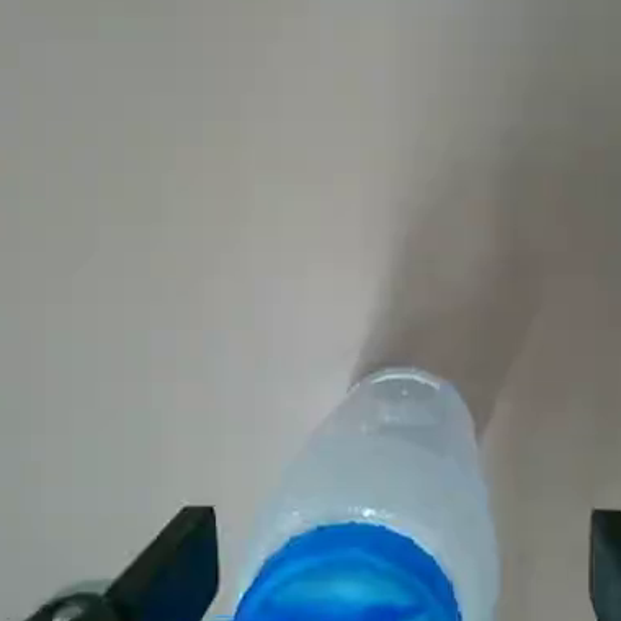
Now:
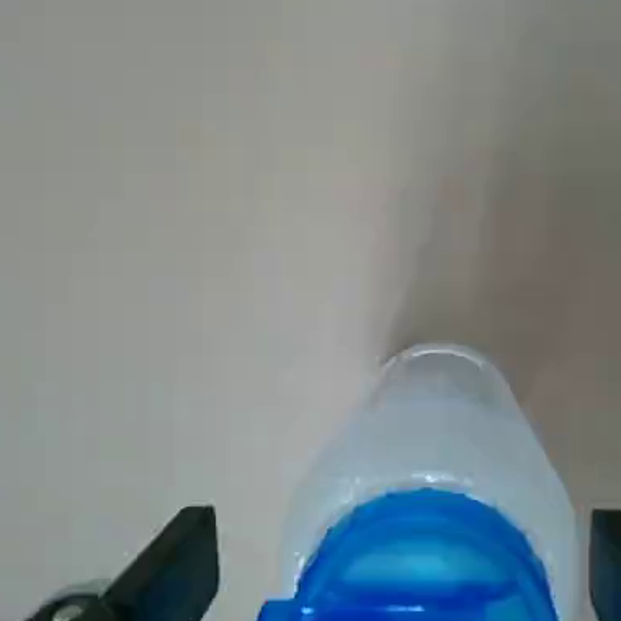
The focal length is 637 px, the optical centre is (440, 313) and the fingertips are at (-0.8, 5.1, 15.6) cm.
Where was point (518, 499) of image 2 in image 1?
[437, 529]
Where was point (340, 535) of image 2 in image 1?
[275, 564]
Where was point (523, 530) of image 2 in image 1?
[436, 557]
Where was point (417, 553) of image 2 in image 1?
[342, 579]
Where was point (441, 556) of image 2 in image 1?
[362, 582]
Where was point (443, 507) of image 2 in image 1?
[365, 539]
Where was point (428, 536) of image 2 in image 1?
[352, 565]
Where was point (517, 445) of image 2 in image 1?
[445, 478]
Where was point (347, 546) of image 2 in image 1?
[280, 574]
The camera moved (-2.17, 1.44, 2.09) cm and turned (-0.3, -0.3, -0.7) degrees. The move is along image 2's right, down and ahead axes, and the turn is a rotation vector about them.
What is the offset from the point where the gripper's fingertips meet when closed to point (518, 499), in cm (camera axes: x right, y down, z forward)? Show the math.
Match in image 1: (437, 529)
Lens distortion: small
With the camera's turn undone = (437, 529) rotated by (0.3, 0.3, 0.7) degrees = (438, 525)
Parallax in x = 438 − 518 = -80 px
Pixels from centre = 438 − 440 = -2 px
Depth = (focal length × move right − pixels from centre × move ahead) / parallax = (637 × (-2.17) − (-2) × 2.09) / (-80) = (-1382.29 − (-4.18)) / (-80) = -1378.11 / (-80) = 17.2 cm
Right of the camera = (x − centre x) × depth / focal length = (518 − 440) × 17.2 / 637 = 2.1 cm
Down from the camera = (y − centre y) × depth / focal length = (499 − 313) × 17.2 / 637 = 5.0 cm
Offset = (right, down, depth) − fingertips = (2.1, 5.0, 17.2) − (-0.8, 5.1, 15.6) = (2.9, -0.1, 1.6) cm
Between the fingers? no
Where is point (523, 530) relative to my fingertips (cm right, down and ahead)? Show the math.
Match in image 1: (436, 557)
Lens distortion: small
With the camera's turn undone = (436, 557) rotated by (0.3, 0.3, 0.7) degrees = (436, 553)
Parallax in x = 436 − 523 = -87 px
Pixels from centre = 436 − 440 = -4 px
Depth = (focal length × move right − pixels from centre × move ahead) / parallax = (637 × (-2.17) − (-4) × 2.09) / (-87) = (-1382.29 − (-8.36)) / (-87) = -1373.93 / (-87) = 15.8 cm
Right of the camera = (x − centre x) × depth / focal length = (523 − 440) × 15.8 / 637 = 2.1 cm
Down from the camera = (y − centre y) × depth / focal length = (530 − 313) × 15.8 / 637 = 5.4 cm
Offset = (right, down, depth) − fingertips = (2.1, 5.4, 15.8) − (-0.8, 5.1, 15.6) = (2.9, 0.3, 0.2) cm
Between the fingers? maybe
